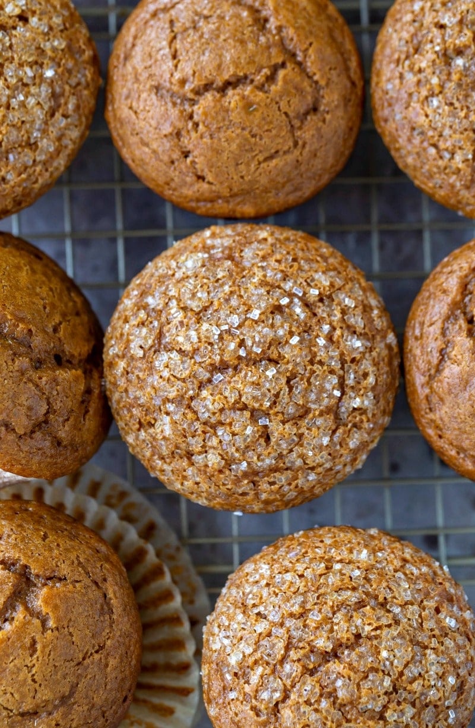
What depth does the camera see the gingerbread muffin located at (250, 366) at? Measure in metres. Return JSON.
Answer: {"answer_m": 0.240}
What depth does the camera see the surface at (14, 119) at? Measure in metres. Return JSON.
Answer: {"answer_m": 0.249}
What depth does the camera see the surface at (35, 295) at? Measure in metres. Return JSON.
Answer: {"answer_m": 0.249}
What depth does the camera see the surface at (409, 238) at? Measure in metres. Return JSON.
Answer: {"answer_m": 0.310}
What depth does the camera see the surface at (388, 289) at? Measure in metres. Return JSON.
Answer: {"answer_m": 0.309}
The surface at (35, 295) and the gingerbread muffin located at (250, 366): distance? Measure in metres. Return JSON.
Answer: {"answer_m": 0.056}
